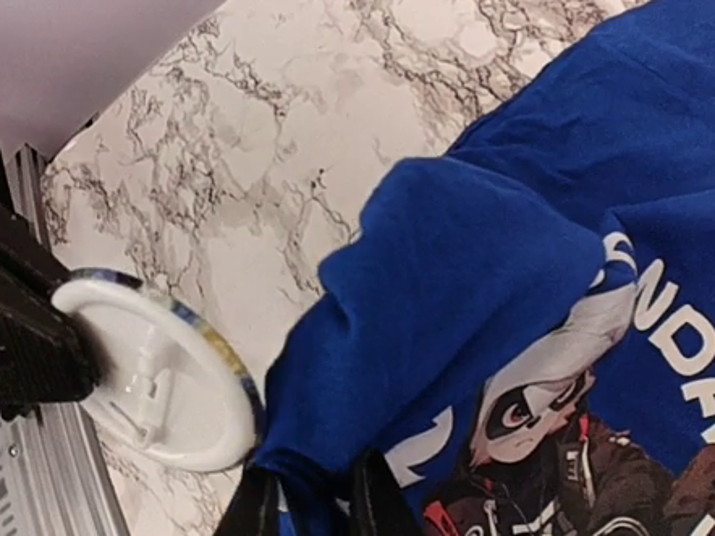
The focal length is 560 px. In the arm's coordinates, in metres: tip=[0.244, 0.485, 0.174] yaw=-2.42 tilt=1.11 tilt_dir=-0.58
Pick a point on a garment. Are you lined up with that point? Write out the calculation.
Garment: at (654, 177)
Where the gripper would land, going straight down: (465, 497)
Gap right in the picture ≈ 0.112 m
Gap up in the picture ≈ 0.128 m
Picture right, in the arm's axes = (cos(yaw), sin(yaw)) = (cos(-2.42), sin(-2.42)) = (-0.751, -0.661)
Picture up, in the arm's axes = (-sin(yaw), cos(yaw)) = (0.661, -0.751)
Move = gap right × picture right + gap up × picture up = 0.112 × (-0.751, -0.661) + 0.128 × (0.661, -0.751) = (0.000, -0.170) m
New position = tip + move = (0.244, 0.485) + (0.000, -0.170) = (0.244, 0.315) m
Length of the move = √(0.000² + (-0.170)²) = 0.170 m
Lined up (within 0.02 m)? 0.170 ≥ 0.02, so no
